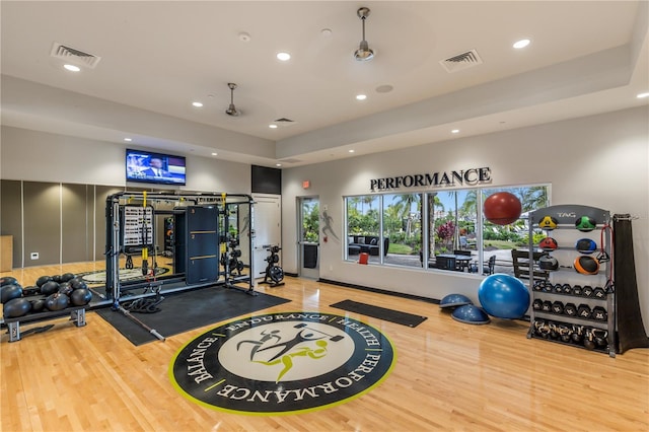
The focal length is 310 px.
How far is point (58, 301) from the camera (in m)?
4.53
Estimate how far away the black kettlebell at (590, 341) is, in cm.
393.9
